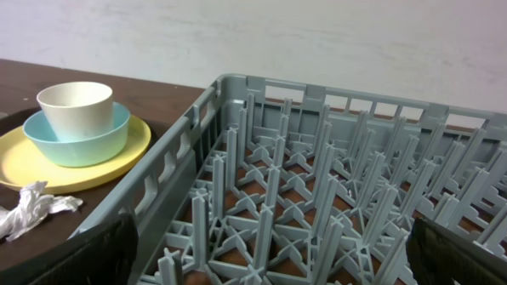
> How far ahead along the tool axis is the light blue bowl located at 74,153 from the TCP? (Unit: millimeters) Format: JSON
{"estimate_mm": 220}
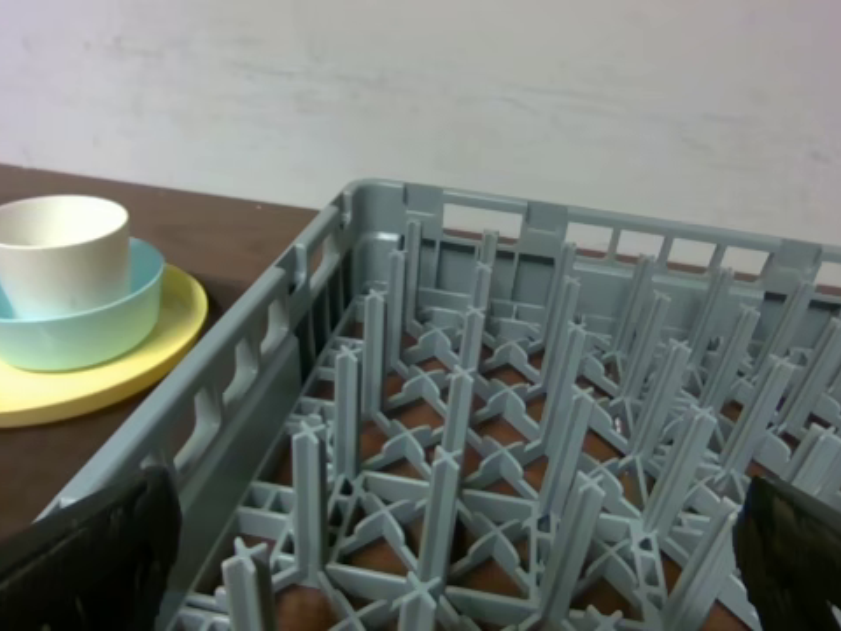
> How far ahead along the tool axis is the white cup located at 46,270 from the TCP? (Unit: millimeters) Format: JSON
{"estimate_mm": 223}
